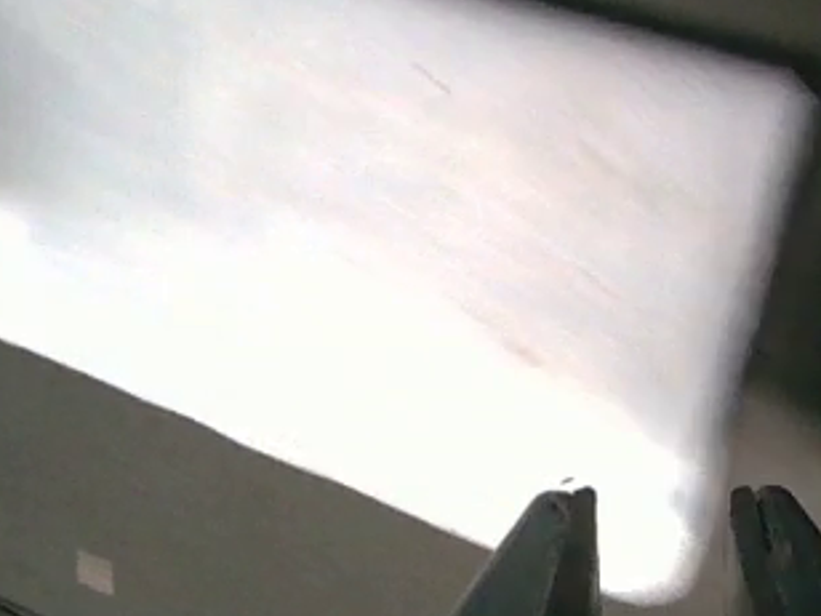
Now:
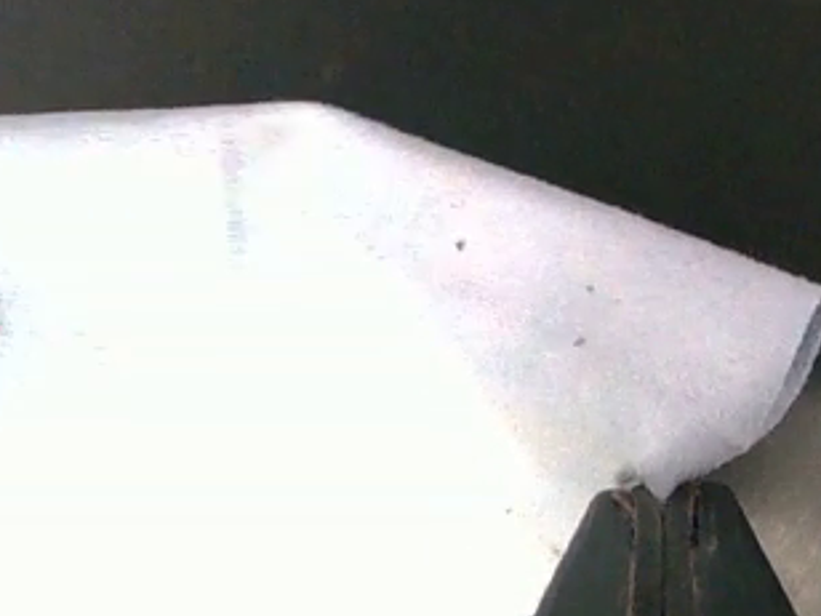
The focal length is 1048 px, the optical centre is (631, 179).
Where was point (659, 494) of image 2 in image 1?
on the gripper
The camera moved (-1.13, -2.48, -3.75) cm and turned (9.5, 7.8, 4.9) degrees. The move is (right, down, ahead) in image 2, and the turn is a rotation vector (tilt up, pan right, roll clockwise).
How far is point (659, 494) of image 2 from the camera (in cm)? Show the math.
Same point in image 1: it moves with the camera, so can't triangulate
Estimated depth: about 9.8 cm
